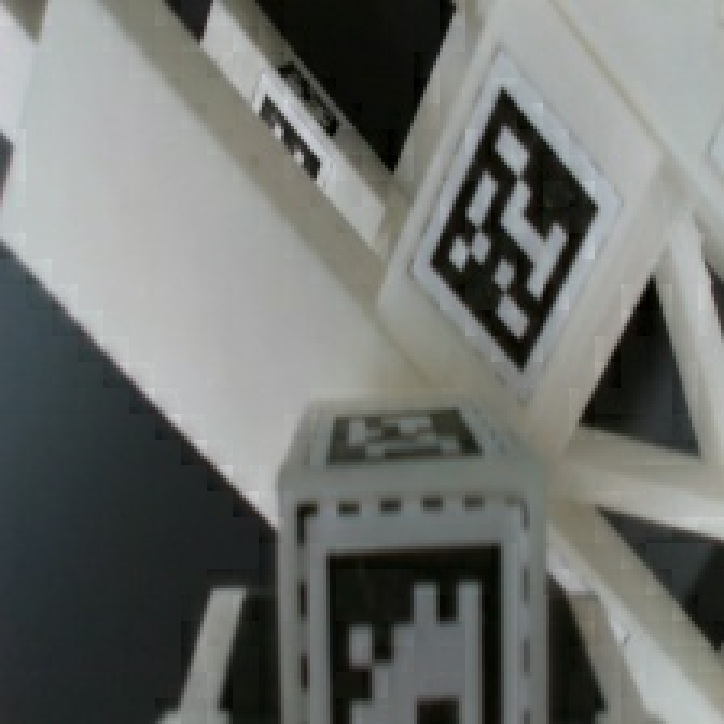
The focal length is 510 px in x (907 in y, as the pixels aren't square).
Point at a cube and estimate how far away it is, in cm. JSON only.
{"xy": [412, 544], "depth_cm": 5.5}
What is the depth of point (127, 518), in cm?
20.7
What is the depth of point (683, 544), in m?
0.197
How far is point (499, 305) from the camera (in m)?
0.083
